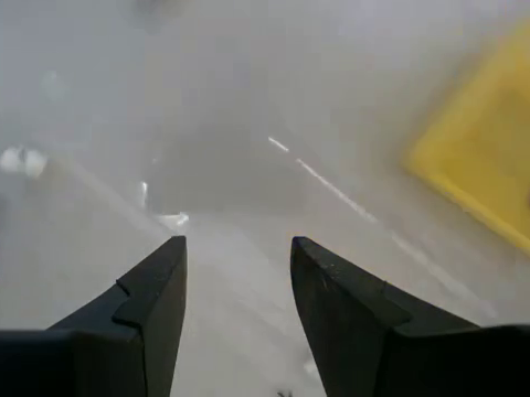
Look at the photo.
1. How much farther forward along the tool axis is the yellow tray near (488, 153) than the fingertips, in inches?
4.9 in
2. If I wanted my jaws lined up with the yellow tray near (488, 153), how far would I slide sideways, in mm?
161 mm to the right
